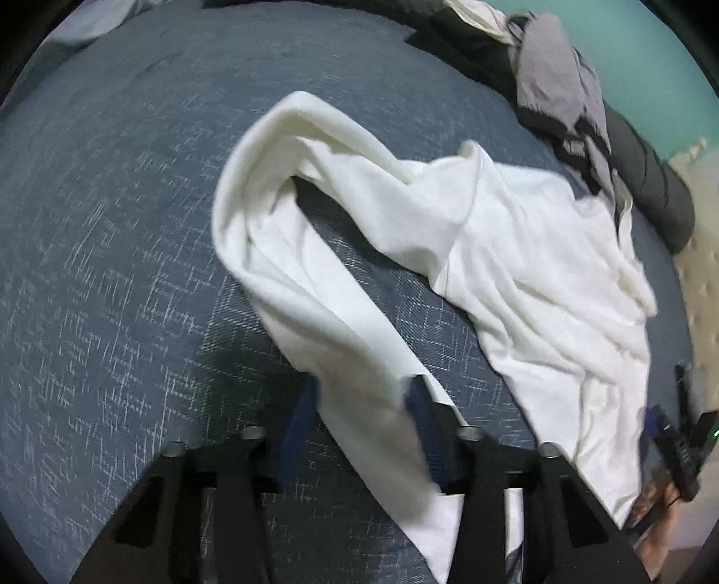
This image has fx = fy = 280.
Query: From where this photo was taken, how far away is the white long-sleeved shirt at (530, 251)?
A. 181 millimetres
B. 295 millimetres
Result: A.
Query: distance pixel (286, 498) and the white long-sleeved shirt at (530, 251)
A. 228 millimetres
B. 382 millimetres
Result: A.
Query: Which one is deeper in the image, pixel (578, 267) or pixel (202, 433)?
A. pixel (202, 433)
B. pixel (578, 267)
Result: B.
